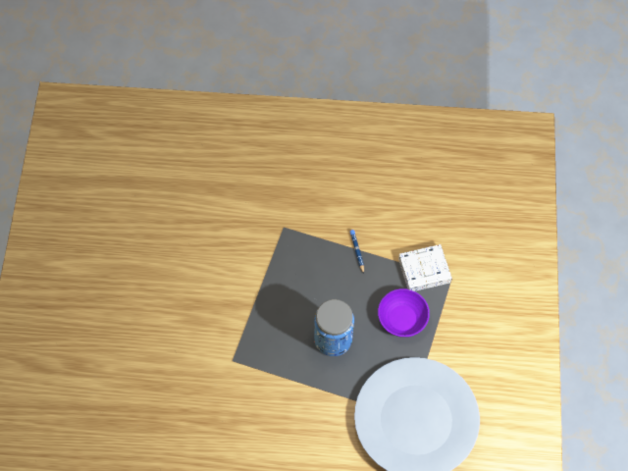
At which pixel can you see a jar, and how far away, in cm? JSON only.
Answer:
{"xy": [334, 328], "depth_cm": 228.4}

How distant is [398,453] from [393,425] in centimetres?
5.9

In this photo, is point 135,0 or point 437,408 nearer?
point 437,408

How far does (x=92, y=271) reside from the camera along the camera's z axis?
8.137 feet

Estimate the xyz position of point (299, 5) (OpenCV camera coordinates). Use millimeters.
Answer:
(-43, -694, 3513)

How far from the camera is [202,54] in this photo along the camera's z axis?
3436 millimetres

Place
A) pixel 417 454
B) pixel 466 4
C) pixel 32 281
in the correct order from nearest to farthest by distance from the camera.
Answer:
pixel 417 454, pixel 32 281, pixel 466 4

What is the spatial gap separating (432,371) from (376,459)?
0.219 metres

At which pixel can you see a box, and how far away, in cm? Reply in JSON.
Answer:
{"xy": [425, 268], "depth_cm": 245.4}

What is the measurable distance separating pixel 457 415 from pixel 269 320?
0.434 meters

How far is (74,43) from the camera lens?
11.321 feet

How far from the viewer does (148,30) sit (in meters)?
3.471

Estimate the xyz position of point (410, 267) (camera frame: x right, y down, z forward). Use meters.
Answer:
(0.204, 0.067, 2.455)

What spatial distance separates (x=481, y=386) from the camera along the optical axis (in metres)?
2.373

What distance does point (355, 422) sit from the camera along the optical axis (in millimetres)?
2314

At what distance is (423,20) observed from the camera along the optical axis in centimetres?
349.1

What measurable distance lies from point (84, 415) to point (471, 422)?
0.776m

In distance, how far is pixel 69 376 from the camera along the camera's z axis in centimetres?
237.9

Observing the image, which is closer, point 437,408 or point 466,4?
point 437,408
